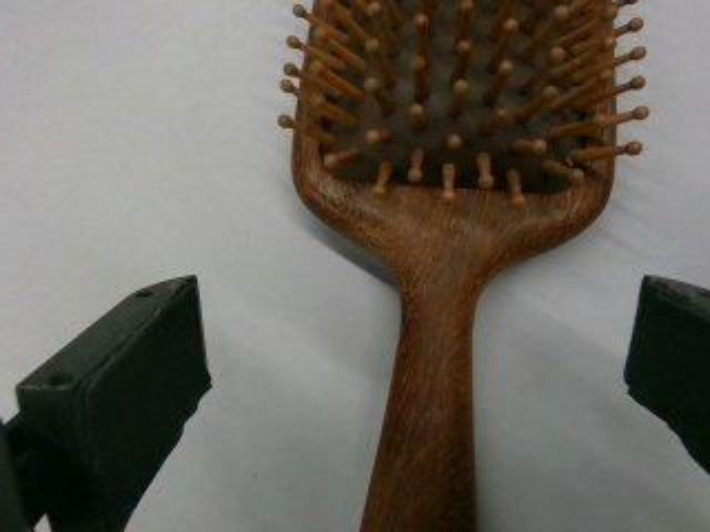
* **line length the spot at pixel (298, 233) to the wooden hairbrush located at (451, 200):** 45 millimetres
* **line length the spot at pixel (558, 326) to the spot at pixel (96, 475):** 105 millimetres
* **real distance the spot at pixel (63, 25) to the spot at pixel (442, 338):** 161 millimetres
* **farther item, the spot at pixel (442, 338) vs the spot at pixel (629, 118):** the spot at pixel (442, 338)
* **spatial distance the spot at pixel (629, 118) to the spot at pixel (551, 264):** 46 millimetres
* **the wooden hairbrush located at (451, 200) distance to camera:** 117 millimetres
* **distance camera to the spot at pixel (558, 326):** 123 millimetres
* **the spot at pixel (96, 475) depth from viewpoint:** 62 millimetres
